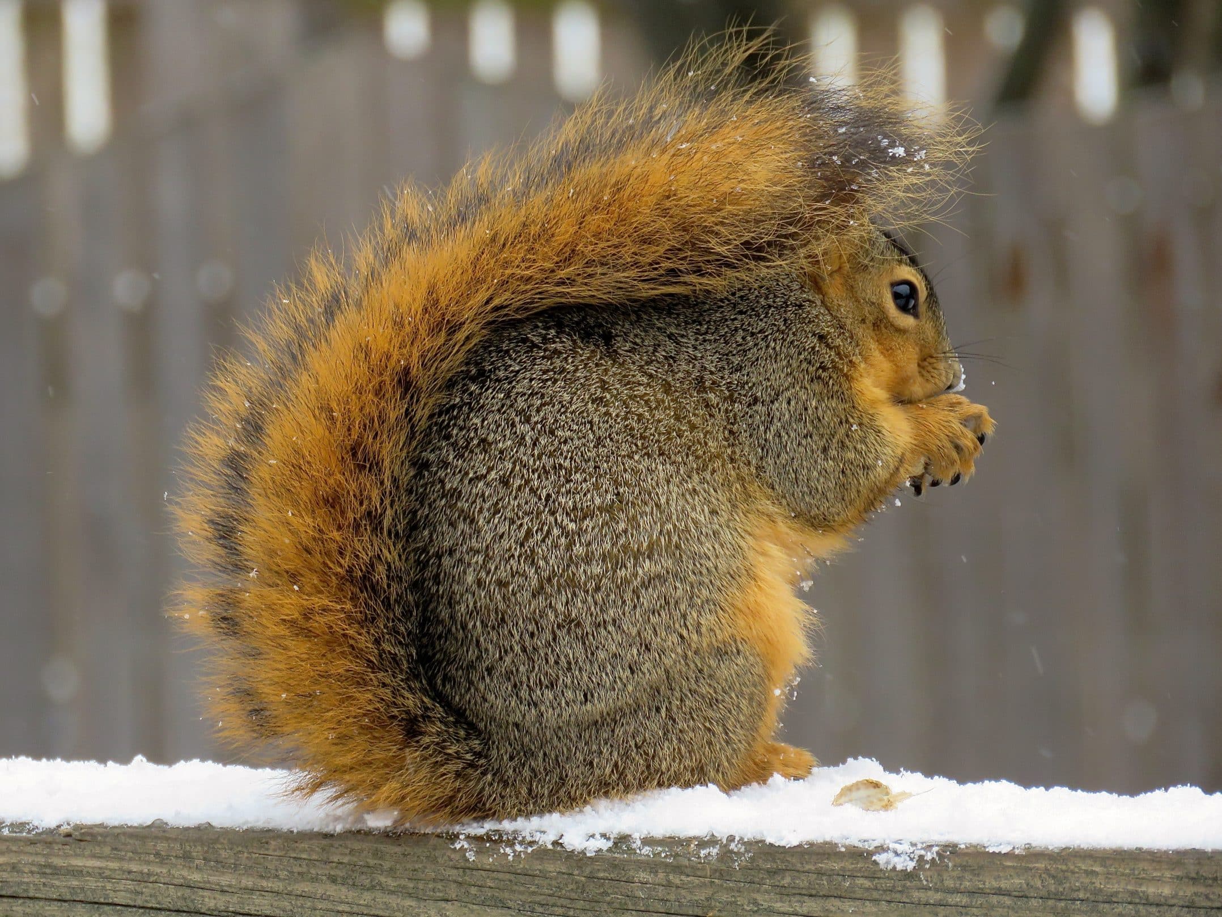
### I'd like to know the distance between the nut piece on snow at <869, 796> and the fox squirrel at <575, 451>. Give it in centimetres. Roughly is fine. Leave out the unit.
14

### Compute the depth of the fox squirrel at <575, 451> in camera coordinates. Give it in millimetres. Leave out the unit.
612

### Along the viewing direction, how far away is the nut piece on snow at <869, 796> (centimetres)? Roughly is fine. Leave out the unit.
62

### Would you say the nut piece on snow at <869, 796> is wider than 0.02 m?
No.

